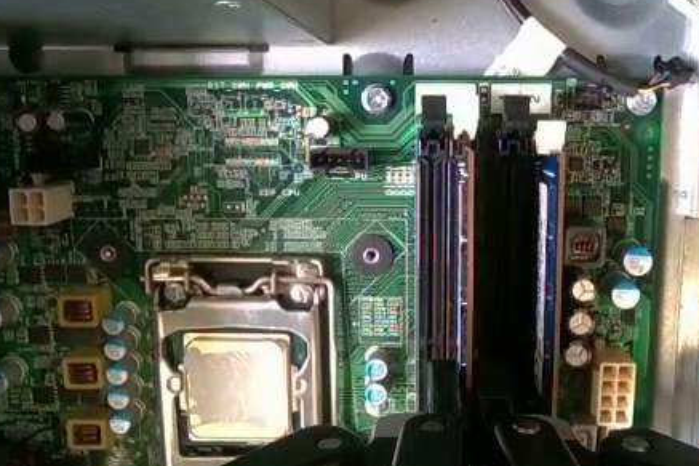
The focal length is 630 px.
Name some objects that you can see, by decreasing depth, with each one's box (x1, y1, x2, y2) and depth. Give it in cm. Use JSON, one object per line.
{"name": "blue capacitor", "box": [365, 383, 389, 408], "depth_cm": 17.7}
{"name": "blue capacitor", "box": [101, 301, 138, 336], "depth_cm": 17.6}
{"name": "blue capacitor", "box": [365, 346, 390, 383], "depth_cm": 17.5}
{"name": "blue capacitor", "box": [106, 356, 138, 386], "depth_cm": 17.5}
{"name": "blue capacitor", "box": [603, 272, 641, 311], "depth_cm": 17.0}
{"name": "blue capacitor", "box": [616, 240, 654, 277], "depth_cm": 16.9}
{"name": "black plastic connector", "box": [653, 56, 696, 88], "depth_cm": 16.8}

